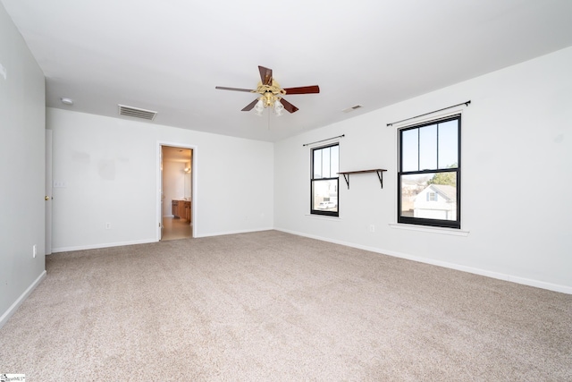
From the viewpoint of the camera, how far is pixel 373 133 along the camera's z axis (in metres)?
4.43

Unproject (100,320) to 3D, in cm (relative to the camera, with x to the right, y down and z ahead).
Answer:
(-155, 108, 198)

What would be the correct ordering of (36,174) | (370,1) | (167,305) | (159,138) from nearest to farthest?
(370,1)
(167,305)
(36,174)
(159,138)

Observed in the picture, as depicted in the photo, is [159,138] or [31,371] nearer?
[31,371]

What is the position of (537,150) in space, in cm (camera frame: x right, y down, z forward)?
(288, -46, 272)

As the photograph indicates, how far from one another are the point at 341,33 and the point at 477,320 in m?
2.84

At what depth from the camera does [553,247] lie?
2619 millimetres

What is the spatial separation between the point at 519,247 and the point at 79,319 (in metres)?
4.60

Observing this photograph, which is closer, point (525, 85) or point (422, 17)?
point (422, 17)

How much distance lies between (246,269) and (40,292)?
7.22ft

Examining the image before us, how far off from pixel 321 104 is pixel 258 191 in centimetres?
345

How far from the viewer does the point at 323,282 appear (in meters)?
2.88

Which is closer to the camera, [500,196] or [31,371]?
[31,371]

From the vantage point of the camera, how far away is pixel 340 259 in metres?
3.85

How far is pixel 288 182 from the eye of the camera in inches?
258

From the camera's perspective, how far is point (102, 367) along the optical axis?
1.45 meters

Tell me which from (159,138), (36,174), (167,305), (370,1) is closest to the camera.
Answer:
(370,1)

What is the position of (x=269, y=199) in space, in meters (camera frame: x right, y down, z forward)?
(-0.49, 0.26, 7.02)

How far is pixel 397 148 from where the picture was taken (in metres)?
4.09

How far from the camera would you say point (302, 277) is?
3025 millimetres

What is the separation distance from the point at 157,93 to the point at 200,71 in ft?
3.70

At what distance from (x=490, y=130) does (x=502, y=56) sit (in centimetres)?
84

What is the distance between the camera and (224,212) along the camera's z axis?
621 cm
